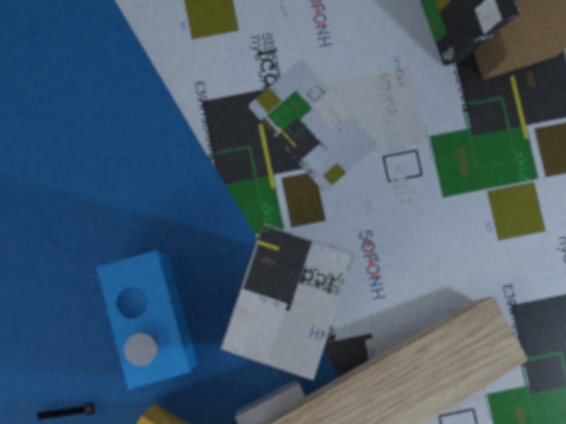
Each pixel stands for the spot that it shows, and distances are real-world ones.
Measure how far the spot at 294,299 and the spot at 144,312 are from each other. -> 5.5 inches
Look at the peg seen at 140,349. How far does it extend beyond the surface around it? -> 0.4 inches
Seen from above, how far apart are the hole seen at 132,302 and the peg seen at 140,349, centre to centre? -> 1.2 inches
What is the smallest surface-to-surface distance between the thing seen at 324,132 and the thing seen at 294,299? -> 2.1 inches
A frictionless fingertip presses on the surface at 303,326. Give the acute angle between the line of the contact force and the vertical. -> 0°
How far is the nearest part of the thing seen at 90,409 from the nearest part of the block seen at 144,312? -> 1.5 inches
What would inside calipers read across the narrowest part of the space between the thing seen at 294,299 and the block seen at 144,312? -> 1.1 inches
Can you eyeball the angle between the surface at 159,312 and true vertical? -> 90°
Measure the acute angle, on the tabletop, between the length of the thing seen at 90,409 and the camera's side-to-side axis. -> 8°
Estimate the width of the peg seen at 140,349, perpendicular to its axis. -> 0.8 inches
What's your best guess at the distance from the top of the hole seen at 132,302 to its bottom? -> 0.4 inches
